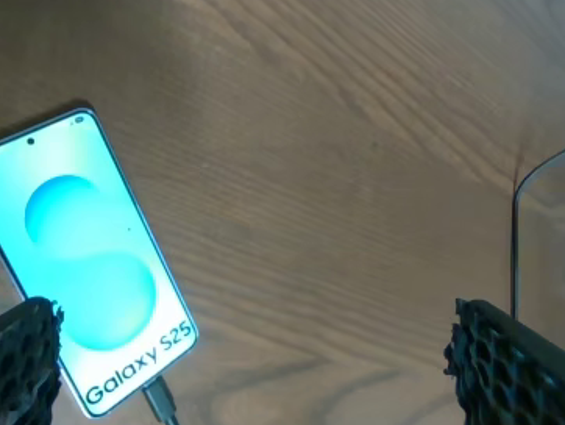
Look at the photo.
In camera coordinates, the phone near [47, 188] has a depth of 24.6 cm.
The phone lies to the gripper's left.
